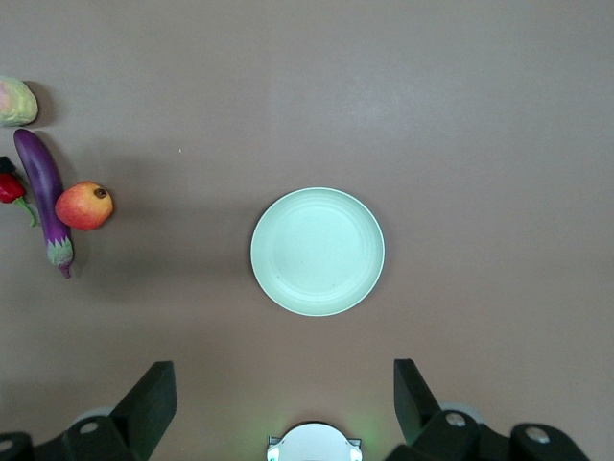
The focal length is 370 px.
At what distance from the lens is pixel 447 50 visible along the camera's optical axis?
57.5cm

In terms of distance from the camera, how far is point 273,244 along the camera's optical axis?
0.634m

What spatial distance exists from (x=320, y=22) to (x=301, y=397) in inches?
25.86

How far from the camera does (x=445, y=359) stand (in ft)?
2.278

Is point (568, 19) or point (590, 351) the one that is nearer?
point (568, 19)

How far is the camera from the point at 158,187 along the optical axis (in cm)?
62.4

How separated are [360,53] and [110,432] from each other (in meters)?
0.596

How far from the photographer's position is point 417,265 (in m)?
0.653

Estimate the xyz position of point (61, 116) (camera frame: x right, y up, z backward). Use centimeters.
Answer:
(-40.3, 18.8, -59.9)

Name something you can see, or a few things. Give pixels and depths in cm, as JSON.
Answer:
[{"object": "green plate", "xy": [318, 252], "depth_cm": 64.0}]

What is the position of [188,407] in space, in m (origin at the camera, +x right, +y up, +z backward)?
(-0.235, -0.342, -0.718)

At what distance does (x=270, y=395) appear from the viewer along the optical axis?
0.712 metres

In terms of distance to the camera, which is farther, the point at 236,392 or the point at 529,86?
the point at 236,392

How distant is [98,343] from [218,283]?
0.855ft

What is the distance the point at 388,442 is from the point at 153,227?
2.005 ft

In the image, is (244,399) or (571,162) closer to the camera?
(571,162)

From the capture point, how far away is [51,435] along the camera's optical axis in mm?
732

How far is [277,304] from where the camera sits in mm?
669
